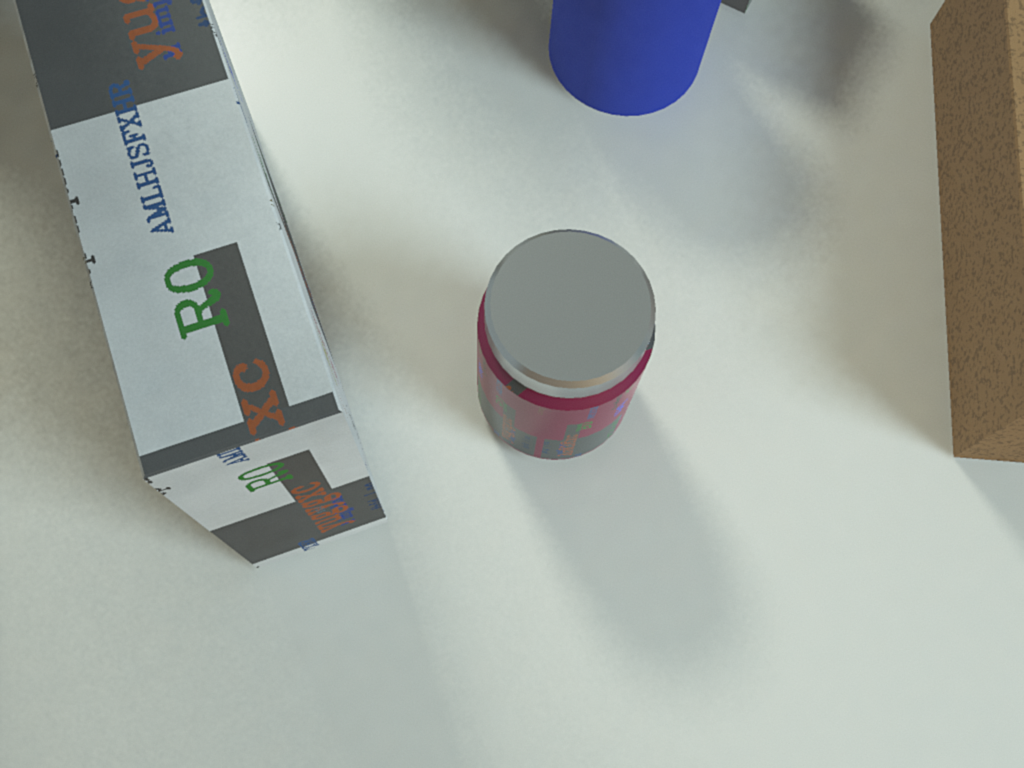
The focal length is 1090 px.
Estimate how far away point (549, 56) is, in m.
0.53
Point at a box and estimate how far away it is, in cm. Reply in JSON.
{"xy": [197, 276], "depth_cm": 31.4}
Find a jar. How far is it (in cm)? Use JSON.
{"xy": [563, 342], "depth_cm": 37.9}
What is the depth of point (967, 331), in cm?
46.8
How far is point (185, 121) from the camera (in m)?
0.33
